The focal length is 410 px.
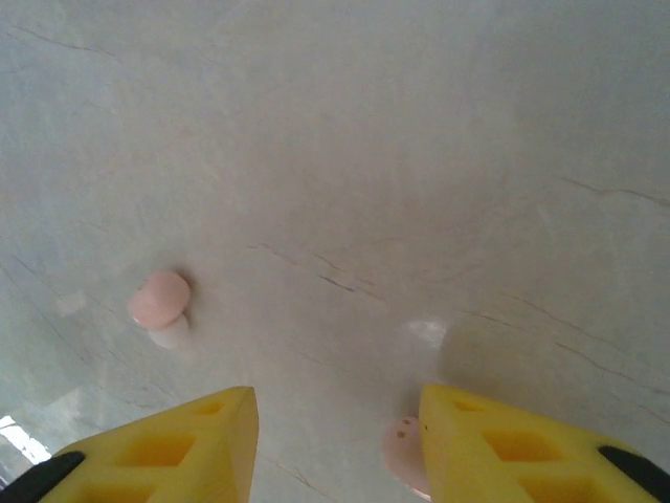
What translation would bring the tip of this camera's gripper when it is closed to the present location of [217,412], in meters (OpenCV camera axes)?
(-0.023, -0.005, -0.015)

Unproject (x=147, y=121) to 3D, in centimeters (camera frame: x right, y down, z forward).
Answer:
(-5.0, -3.6, 11.2)

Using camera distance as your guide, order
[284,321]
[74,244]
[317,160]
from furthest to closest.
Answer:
[74,244]
[284,321]
[317,160]

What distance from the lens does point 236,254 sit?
0.12 metres

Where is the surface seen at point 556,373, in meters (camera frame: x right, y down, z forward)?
(0.047, 0.025, 0.086)

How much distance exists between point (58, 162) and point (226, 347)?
8.5 cm

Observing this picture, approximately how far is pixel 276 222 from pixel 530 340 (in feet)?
0.21

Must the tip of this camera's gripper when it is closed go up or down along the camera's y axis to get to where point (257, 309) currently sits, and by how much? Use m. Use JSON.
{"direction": "up", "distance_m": 0.019}

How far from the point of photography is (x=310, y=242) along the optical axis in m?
0.10

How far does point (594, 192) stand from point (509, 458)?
4.9cm

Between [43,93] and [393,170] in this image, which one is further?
[43,93]

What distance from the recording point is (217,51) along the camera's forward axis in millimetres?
95

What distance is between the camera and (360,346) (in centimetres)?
10.7

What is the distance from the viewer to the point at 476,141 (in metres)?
0.08

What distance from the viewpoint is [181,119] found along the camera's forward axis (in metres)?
0.11

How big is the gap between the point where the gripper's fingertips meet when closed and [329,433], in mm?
38

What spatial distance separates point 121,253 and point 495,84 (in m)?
0.12

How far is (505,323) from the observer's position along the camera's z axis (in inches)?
3.42

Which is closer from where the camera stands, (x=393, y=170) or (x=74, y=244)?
(x=393, y=170)

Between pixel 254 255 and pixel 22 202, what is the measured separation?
11.0cm

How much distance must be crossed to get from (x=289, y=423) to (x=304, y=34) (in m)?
0.11

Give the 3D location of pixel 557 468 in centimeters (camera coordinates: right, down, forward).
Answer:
(3.2, 3.0, 5.7)

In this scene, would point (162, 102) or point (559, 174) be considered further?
point (162, 102)

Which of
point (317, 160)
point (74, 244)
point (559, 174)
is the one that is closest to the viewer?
point (559, 174)

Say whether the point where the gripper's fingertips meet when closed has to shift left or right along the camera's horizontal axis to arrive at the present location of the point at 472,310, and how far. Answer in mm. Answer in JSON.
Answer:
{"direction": "right", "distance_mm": 29}

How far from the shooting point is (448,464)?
0.234 ft

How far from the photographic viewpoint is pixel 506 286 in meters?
0.08
